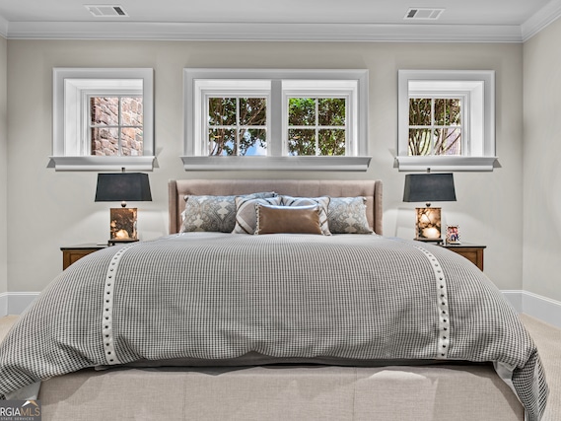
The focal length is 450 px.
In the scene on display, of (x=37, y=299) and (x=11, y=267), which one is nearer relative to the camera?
(x=37, y=299)

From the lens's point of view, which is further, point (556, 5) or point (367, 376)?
point (556, 5)

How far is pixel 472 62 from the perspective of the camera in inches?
160

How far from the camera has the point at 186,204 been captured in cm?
363

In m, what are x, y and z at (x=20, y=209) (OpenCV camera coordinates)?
(-2.31, -0.01, 4.08)

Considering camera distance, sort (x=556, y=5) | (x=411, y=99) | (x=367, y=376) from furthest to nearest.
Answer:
(x=411, y=99) → (x=556, y=5) → (x=367, y=376)

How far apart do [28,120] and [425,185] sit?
3.50 m

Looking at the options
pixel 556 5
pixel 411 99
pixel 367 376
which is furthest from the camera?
pixel 411 99

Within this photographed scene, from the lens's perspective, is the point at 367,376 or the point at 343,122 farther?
the point at 343,122

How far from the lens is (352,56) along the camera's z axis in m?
4.07

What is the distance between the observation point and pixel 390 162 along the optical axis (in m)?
4.07

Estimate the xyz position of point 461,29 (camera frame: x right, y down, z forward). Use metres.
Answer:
(1.62, -1.62, 3.99)

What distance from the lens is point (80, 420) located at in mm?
1551

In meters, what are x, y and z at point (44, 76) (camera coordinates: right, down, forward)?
(-2.09, -1.19, 4.08)

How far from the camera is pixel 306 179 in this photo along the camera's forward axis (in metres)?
4.05

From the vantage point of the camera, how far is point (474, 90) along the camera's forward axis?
4.18 m

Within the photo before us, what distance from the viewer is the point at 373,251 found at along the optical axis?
1.80 m

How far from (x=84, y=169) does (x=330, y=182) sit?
2.19m

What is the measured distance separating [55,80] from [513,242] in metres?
4.35

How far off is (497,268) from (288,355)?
10.4ft

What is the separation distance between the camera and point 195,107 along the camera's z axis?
13.5 feet

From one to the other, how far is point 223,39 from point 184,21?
1.17 feet

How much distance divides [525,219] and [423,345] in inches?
119
